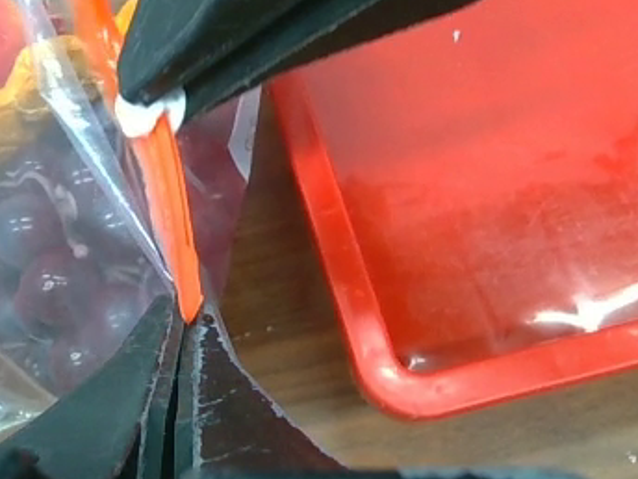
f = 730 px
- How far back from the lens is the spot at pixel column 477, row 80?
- 359 mm
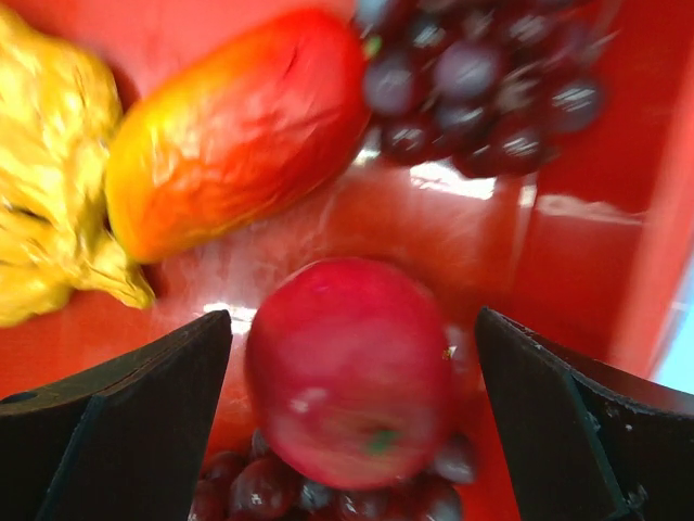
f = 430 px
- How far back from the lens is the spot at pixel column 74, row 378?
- 87 mm
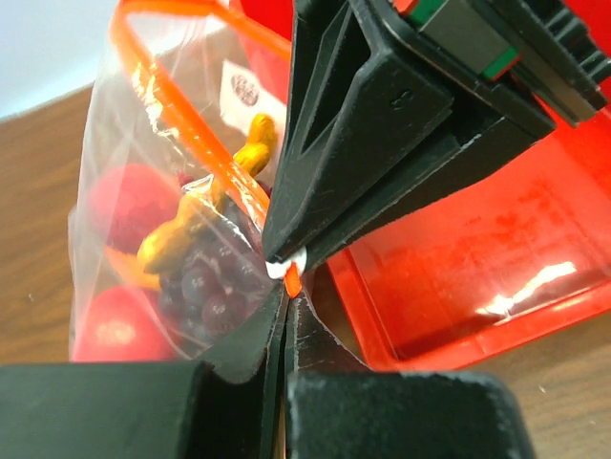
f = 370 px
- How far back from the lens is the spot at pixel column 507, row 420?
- 31 mm
